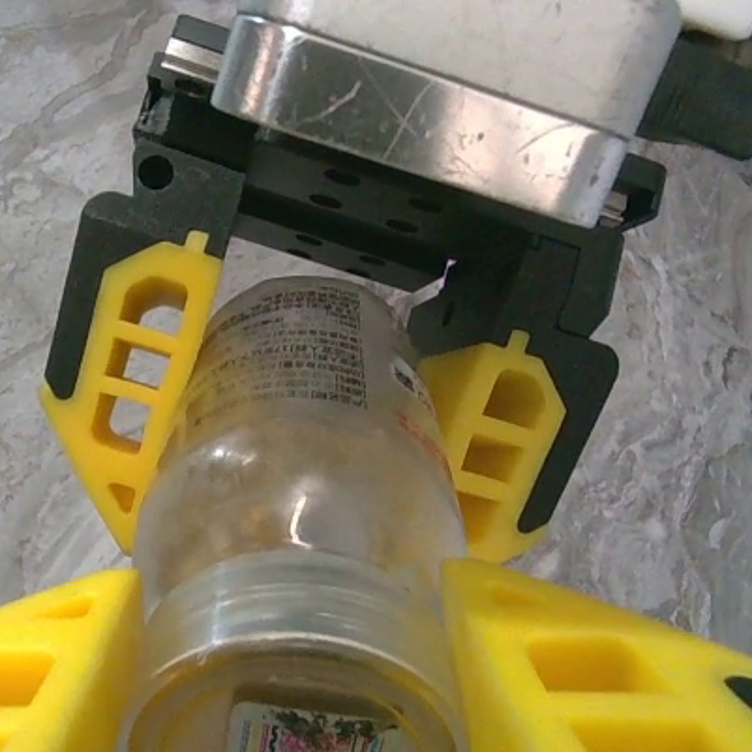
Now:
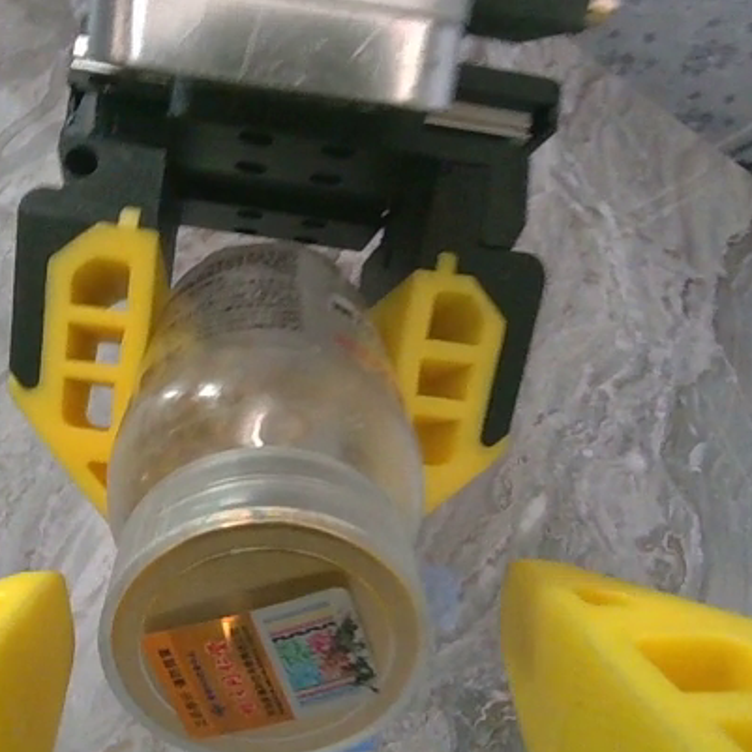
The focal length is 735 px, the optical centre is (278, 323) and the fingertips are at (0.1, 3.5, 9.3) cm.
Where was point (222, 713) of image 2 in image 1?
out of view
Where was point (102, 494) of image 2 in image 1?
[122, 522]
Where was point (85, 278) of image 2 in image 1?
[137, 293]
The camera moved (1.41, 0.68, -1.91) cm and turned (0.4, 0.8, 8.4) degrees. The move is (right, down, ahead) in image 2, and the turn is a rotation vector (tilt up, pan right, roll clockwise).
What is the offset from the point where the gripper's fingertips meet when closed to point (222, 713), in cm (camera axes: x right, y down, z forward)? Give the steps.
Match in image 1: out of view, so can't triangulate
Estimated depth ≈ 9.2 cm
Right of the camera = (x - centre x) · depth / focal length = (222 - 278) · 9.2 / 735 = -0.7 cm
Down from the camera = (y - centre y) · depth / focal length = (713 - 323) · 9.2 / 735 = 4.9 cm
From the fingertips = (right, down, depth) - fingertips = (-0.7, 4.9, 9.2) - (0.1, 3.5, 9.3) = (-0.8, 1.4, -0.1) cm
If I closed now, would that point be between the fingertips? maybe
